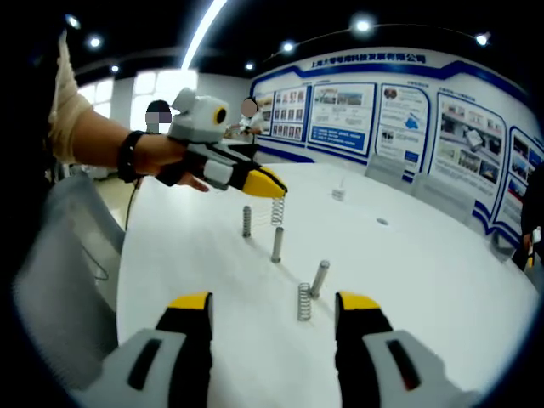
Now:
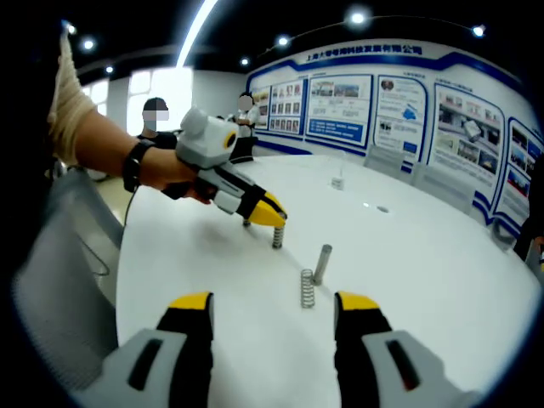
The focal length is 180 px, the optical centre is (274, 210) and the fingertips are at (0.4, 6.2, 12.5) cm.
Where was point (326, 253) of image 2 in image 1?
[324, 268]
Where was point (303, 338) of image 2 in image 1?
[299, 349]
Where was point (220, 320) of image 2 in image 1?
[219, 323]
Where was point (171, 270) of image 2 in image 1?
[171, 277]
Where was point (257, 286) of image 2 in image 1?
[256, 298]
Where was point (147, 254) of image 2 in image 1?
[148, 258]
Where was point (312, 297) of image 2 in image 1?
[308, 310]
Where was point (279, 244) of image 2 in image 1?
[277, 258]
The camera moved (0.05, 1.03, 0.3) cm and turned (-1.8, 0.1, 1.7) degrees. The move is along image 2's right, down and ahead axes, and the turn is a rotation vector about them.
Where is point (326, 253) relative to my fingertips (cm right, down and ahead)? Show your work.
Same point in image 1: (324, 268)
Lens distortion: small
With the camera's turn undone = (324, 268) rotated by (1.8, -0.1, -1.7) degrees = (325, 260)
Parallax in y = 260 - 253 = 7 px, too small to triangulate
Depth ≈ 18.6 cm
Right of the camera ≈ 5.7 cm
Down from the camera ≈ 4.7 cm
From the fingertips = (right, down, depth) - fingertips = (5.7, 4.7, 18.6) - (0.4, 6.2, 12.5) = (5.3, -1.5, 6.1) cm
Between the fingers? no
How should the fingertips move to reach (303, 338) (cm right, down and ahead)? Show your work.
Same point in image 1: (299, 349)
Lens distortion: too large to triangulate
Depth ≈ 14.1 cm
Right of the camera ≈ 2.8 cm
Down from the camera ≈ 12.6 cm
From the fingertips = (right, down, depth) - fingertips = (2.8, 12.6, 14.1) - (0.4, 6.2, 12.5) = (2.4, 6.4, 1.6) cm
Between the fingers? no
